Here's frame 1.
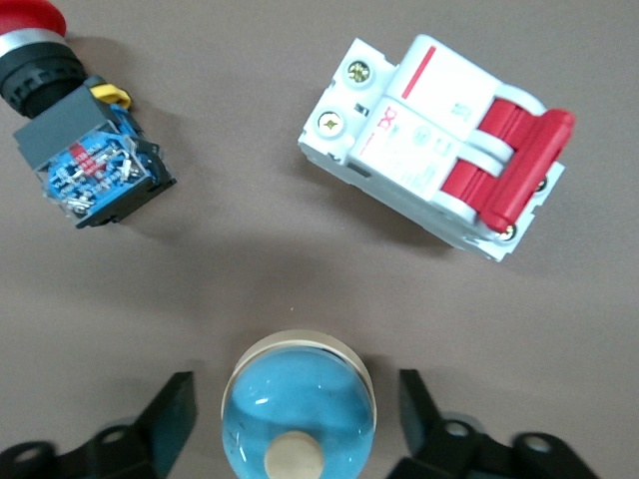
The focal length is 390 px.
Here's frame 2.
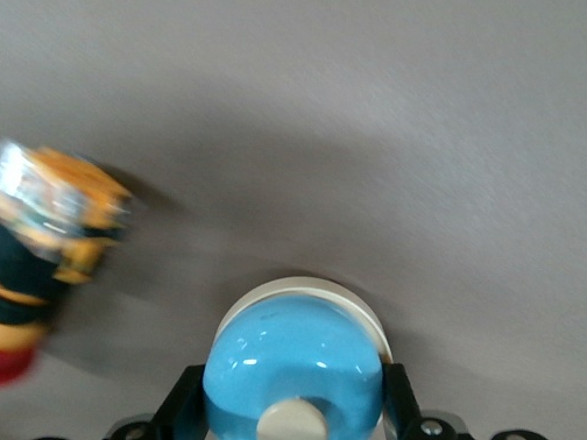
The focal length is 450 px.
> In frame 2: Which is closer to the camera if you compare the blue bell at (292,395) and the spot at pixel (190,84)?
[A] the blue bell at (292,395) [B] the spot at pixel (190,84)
[A] the blue bell at (292,395)
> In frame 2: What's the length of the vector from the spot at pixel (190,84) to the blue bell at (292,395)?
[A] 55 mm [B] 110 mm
[B] 110 mm
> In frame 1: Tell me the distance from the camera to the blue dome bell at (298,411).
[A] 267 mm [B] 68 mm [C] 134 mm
[C] 134 mm
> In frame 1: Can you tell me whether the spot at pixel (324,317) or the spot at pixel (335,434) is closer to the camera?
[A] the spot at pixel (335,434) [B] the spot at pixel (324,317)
[A] the spot at pixel (335,434)
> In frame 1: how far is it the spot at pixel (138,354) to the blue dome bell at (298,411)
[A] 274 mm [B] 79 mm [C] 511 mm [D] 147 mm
[B] 79 mm
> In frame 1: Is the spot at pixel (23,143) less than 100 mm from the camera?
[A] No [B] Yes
[A] No
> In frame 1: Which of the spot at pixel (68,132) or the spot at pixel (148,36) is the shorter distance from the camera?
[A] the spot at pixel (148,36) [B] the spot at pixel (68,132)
[B] the spot at pixel (68,132)
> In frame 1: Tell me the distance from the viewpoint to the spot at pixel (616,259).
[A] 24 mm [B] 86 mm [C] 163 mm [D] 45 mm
[C] 163 mm
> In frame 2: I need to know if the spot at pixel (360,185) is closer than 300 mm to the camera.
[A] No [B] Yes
[B] Yes
